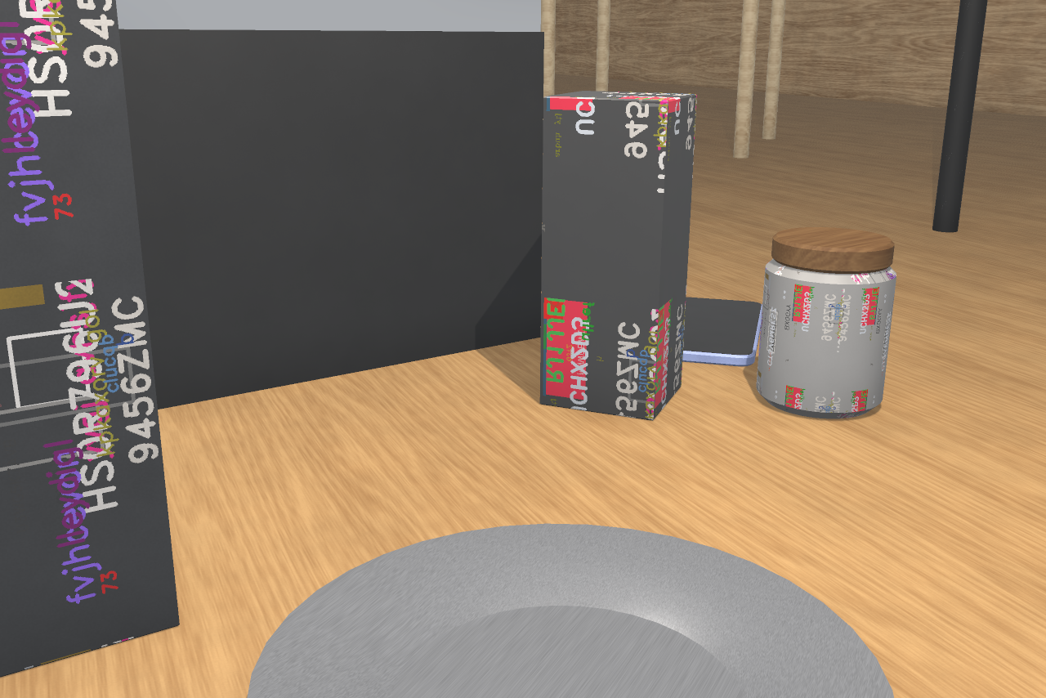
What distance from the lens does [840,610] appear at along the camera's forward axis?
41.6 cm

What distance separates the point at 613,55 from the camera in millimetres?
5026

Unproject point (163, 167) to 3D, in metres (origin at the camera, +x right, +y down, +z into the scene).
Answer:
(-0.206, -0.104, 0.597)

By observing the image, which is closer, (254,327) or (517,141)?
(254,327)

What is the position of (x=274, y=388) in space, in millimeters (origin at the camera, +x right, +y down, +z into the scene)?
(-159, 25, 668)

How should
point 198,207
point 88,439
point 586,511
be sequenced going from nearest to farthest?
1. point 88,439
2. point 586,511
3. point 198,207

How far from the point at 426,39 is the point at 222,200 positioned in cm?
16.9

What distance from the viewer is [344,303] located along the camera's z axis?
684mm

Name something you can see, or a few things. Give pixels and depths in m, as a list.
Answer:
- phone (721, 331): 0.773 m

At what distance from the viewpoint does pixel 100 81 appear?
0.34 m

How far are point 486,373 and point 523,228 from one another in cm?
11.7

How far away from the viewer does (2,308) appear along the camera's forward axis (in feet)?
1.11

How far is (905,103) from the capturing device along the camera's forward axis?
11.093 ft

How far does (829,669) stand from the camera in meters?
0.35

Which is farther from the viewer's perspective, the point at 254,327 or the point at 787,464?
the point at 254,327

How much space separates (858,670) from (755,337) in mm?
428

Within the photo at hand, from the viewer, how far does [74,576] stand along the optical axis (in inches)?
14.73

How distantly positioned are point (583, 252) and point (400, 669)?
0.30m
